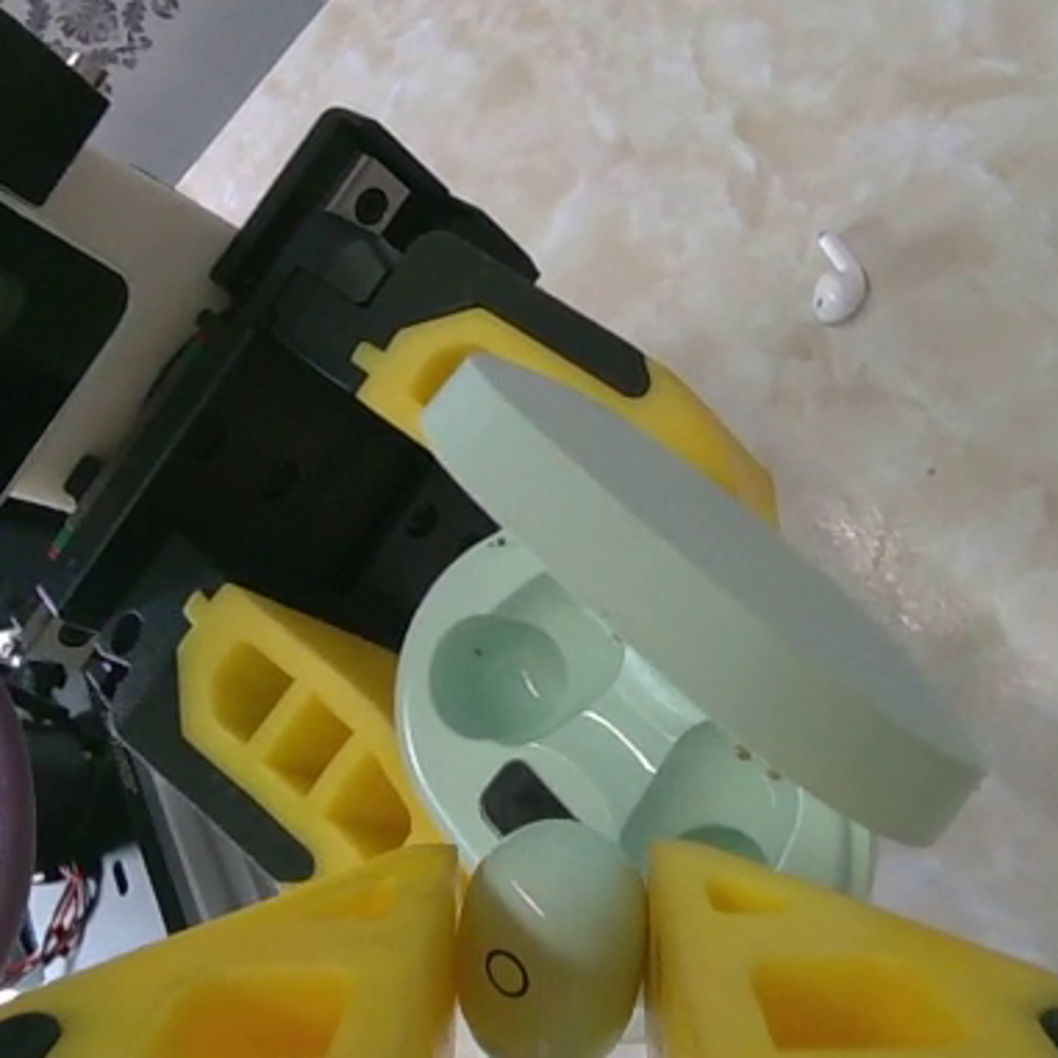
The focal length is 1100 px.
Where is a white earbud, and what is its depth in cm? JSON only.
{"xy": [837, 281], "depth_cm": 34.3}
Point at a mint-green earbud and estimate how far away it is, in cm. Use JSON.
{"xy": [551, 953], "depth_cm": 8.2}
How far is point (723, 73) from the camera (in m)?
0.41
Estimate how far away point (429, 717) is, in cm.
12.5
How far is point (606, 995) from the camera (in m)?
0.08
